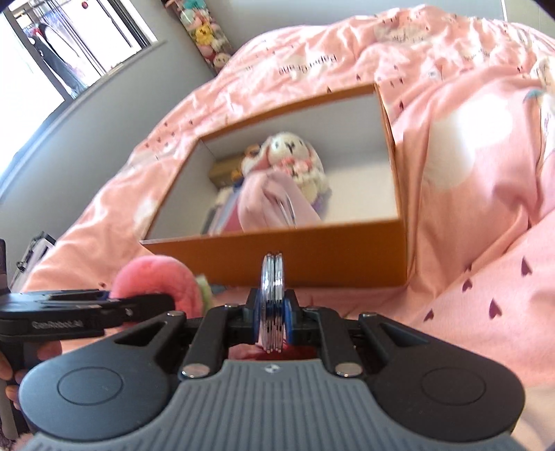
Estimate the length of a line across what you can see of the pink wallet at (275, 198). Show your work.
Physical size ~ 6.9 cm
Opposite edges: (237, 201), (304, 196)
Size in pixels = sqrt((304 - 237)**2 + (201 - 196)**2) = 67 px
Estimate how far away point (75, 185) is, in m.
1.19
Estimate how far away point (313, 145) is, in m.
0.38
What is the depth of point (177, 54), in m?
1.68
